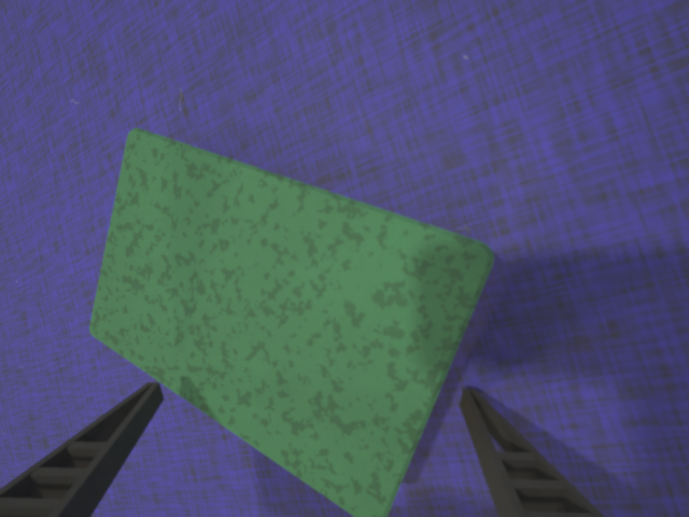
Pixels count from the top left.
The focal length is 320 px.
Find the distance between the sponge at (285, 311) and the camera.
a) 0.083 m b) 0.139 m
a) 0.083 m
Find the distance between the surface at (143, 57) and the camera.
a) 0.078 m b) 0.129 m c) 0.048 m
b) 0.129 m
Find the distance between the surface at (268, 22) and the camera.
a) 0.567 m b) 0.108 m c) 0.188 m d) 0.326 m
b) 0.108 m
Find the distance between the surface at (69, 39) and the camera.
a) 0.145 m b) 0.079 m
a) 0.145 m
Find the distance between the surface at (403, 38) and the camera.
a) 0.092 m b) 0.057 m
a) 0.092 m
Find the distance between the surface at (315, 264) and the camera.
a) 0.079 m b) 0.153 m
a) 0.079 m
